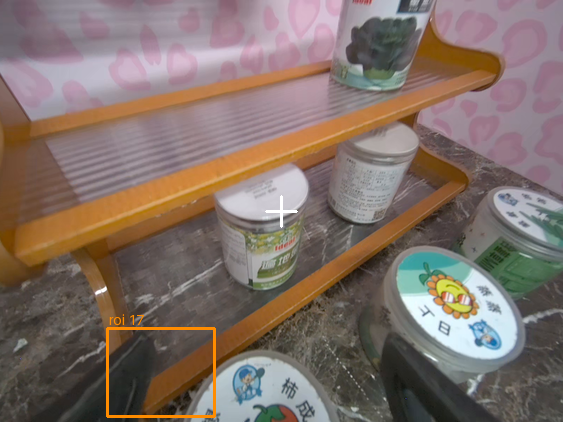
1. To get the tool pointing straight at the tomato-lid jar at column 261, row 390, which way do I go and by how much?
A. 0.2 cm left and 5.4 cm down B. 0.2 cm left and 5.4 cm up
A
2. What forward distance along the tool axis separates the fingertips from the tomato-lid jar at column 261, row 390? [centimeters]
1.1 cm.
